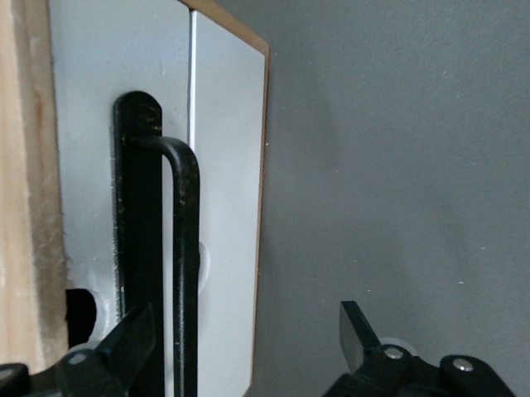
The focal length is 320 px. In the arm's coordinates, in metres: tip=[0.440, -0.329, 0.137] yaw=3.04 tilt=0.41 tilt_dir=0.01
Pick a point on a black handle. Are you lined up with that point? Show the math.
Black handle: pixel (180, 249)
Going straight down, the gripper lands at: (319, 248)
Gap right in the image ≈ -0.024 m
Gap up in the image ≈ 0.042 m
Image right, in the arm's axes = (cos(yaw), sin(yaw)) = (cos(3.04), sin(3.04)) = (-0.995, 0.101)
Image up, in the arm's axes = (-sin(yaw), cos(yaw)) = (-0.101, -0.995)
Move = gap right · image right + gap up · image up = -0.024 · (-0.995, 0.101) + 0.042 · (-0.101, -0.995) = (0.020, -0.044) m
Target = tip + move = (0.440, -0.329) + (0.020, -0.044) = (0.460, -0.373) m
Length of the move = √(0.020² + (-0.044)²) = 0.048 m
Lined up (within 0.02 m)? 0.048 ≥ 0.02, so no
